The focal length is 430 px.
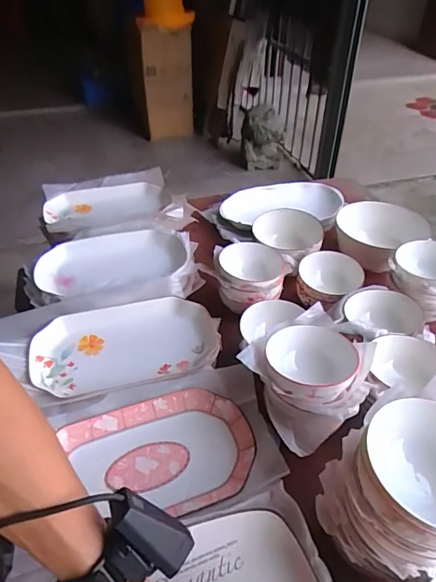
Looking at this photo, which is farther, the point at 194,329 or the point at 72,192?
the point at 72,192

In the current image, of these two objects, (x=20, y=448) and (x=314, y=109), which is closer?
(x=20, y=448)

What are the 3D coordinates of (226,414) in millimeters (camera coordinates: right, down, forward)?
(13, 182, 633)

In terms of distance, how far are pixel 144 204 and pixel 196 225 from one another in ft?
0.500

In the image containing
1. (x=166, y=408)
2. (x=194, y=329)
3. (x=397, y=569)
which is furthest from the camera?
(x=194, y=329)

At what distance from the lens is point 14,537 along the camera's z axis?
306 millimetres

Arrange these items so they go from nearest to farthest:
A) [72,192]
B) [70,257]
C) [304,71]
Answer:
[70,257] < [72,192] < [304,71]

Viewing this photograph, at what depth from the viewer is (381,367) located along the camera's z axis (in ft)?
2.184

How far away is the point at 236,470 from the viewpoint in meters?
0.571

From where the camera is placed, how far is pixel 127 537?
0.305m

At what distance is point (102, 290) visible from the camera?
30.54 inches

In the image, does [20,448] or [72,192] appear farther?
[72,192]

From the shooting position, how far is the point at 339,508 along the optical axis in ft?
1.513

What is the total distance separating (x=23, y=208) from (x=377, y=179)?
1977mm

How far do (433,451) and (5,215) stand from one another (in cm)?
220.9

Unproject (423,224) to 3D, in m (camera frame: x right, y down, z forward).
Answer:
(0.480, -0.156, 1.006)

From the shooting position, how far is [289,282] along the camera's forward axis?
3.282 ft

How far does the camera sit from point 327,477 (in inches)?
18.47

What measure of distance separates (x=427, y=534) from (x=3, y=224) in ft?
7.161

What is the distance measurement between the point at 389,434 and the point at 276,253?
51.4 cm

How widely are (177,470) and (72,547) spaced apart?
0.962 ft

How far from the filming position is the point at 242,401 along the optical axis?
2.093 ft

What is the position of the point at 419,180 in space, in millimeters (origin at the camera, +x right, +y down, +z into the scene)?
(1148, -626, 2457)
